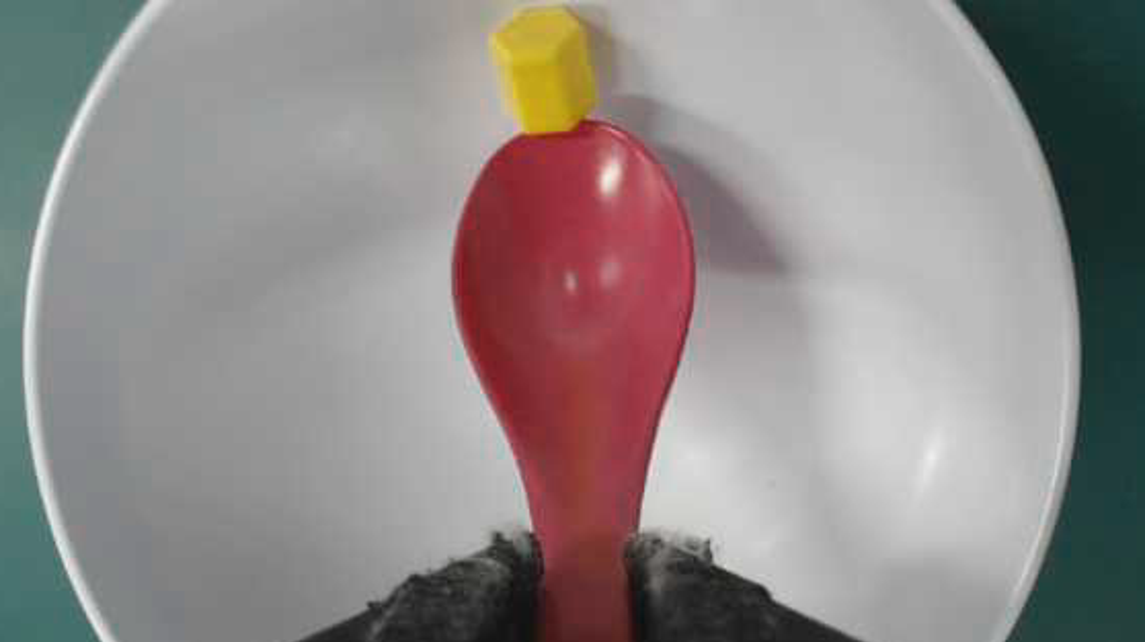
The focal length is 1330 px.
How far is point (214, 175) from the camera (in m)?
0.211
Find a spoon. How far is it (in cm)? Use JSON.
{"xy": [575, 308], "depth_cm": 18.7}
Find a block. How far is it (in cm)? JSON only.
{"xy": [544, 68], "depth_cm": 19.2}
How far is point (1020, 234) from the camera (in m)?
0.176
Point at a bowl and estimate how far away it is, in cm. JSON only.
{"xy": [204, 411], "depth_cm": 22.1}
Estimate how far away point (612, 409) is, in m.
0.179
